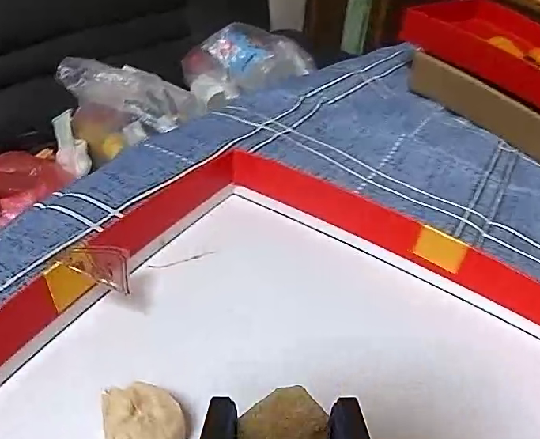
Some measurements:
Prompt: 90 millimeters — is the spot at pixel (x=280, y=364) closer than that to the camera? Answer yes or no.
Response: No

Prompt: How far off is the spot at pixel (x=209, y=263) from whoever took this picture (mm)? Number only.
Response: 233

Prompt: How far does the spot at pixel (x=414, y=300) lie from the point of view of this shot (mm)? Number only.
Response: 232

Prompt: Measure the spot at pixel (x=280, y=364) to the spot at pixel (x=414, y=300), straight line. Measure in mm. Number only.
Response: 81

Prompt: Which one's nearer, the spot at pixel (x=44, y=15) or the spot at pixel (x=457, y=349)?
Response: spot at pixel (x=457, y=349)

